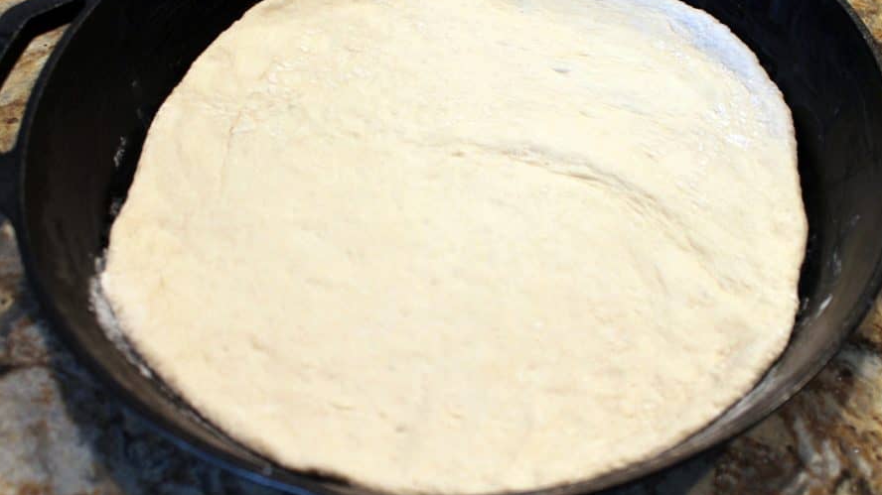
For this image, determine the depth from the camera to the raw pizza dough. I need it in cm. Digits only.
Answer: 46.5
